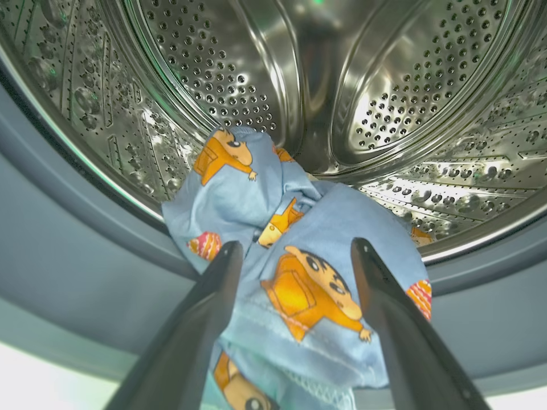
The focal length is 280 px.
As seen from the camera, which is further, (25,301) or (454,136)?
(454,136)

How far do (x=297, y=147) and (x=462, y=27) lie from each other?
0.866 feet

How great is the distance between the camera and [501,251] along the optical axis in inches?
6.29

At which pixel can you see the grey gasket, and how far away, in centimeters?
(26,200), 12.2 centimeters

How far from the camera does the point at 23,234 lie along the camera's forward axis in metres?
0.12

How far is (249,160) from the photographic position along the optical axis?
0.19 metres

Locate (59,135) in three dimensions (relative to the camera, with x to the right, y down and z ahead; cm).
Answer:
(-11.1, -3.6, 15.5)

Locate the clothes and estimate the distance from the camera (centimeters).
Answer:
(236, 188), 17.5 centimeters

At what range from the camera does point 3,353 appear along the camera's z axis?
0.332 feet

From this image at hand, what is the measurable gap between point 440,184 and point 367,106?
0.15 m

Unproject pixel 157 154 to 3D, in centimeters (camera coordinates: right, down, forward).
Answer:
(-13.4, -6.0, 34.3)

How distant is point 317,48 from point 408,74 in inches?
5.05

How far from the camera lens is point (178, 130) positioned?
38.4cm

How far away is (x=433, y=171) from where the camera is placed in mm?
366

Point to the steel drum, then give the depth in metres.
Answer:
(396, 85), 0.368 metres

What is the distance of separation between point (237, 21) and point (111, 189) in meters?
0.28

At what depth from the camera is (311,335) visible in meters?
0.11

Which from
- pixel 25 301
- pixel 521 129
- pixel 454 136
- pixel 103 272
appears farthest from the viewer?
pixel 454 136

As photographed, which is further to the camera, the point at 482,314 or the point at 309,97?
the point at 309,97

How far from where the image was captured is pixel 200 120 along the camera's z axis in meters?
0.41
